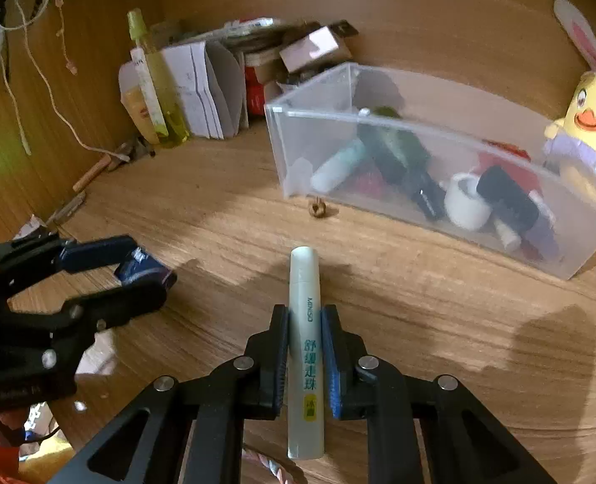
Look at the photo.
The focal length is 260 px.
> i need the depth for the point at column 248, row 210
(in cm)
20 cm
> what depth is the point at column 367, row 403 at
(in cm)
6 cm
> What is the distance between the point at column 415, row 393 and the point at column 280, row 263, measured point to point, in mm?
116 mm
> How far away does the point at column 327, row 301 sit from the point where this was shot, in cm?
14 cm
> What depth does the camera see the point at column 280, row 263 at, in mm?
164 mm
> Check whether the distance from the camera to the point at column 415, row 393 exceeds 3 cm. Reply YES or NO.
YES
